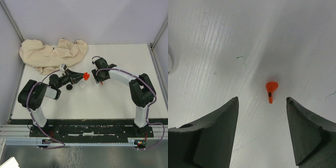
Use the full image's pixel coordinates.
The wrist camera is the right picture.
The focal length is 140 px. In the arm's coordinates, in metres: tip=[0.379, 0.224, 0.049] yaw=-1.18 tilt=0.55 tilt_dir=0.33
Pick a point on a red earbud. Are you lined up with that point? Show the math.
Red earbud: pixel (271, 91)
Going straight down, the gripper lands at: (261, 87)
Error right in the picture ≈ 0.013 m
Error up in the picture ≈ -0.001 m
Picture right, in the arm's axes = (cos(yaw), sin(yaw)) = (cos(-1.18), sin(-1.18)) = (0.381, -0.925)
Picture up, in the arm's axes = (-sin(yaw), cos(yaw)) = (0.925, 0.381)
Move = error right * picture right + error up * picture up = 0.013 * (0.381, -0.925) + (-0.001) * (0.925, 0.381) = (0.004, -0.012) m
Target = tip + move = (0.379, 0.224) + (0.004, -0.012) = (0.383, 0.212) m
Length of the move = sqrt(0.004^2 + (-0.012)^2) = 0.013 m
Lined up (within 0.02 m)? 0.013 < 0.02, so yes
